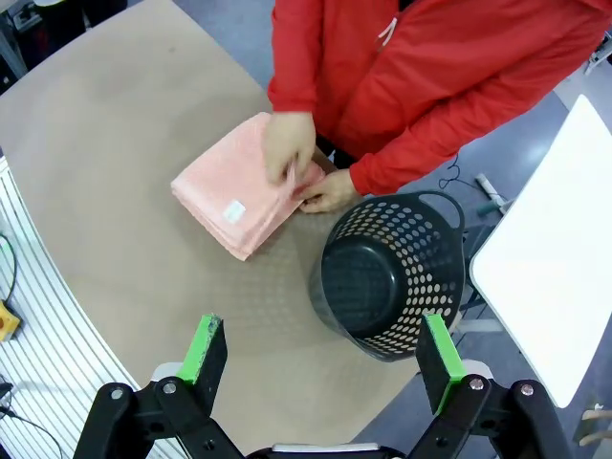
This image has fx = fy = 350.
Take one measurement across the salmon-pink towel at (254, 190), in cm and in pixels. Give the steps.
Actual span ~ 20.1 cm
Edge pixels: (212, 145), (283, 221)
Apparent span = sqrt((283 - 212)**2 + (221 - 145)**2) = 104 px
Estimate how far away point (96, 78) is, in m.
0.68
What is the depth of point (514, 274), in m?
0.80
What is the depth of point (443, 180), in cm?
191.2
